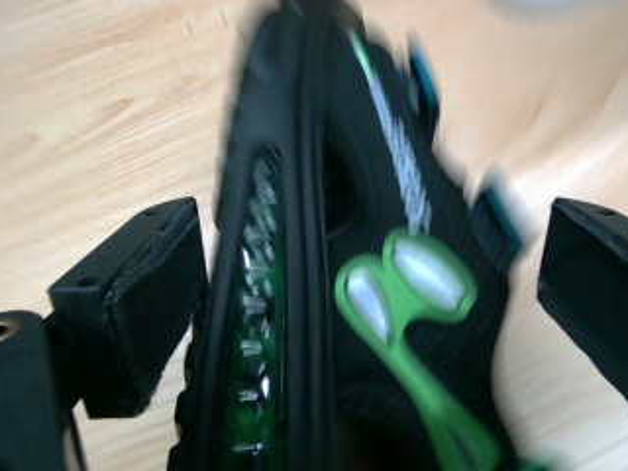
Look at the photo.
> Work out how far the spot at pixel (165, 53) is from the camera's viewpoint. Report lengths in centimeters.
24.5 cm
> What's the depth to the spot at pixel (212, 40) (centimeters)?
24.6 cm
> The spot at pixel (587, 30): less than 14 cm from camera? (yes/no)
no
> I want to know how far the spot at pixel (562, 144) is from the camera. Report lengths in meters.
0.180 m
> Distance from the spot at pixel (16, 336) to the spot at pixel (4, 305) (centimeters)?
14.2 cm
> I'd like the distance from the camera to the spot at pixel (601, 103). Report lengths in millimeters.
188 mm
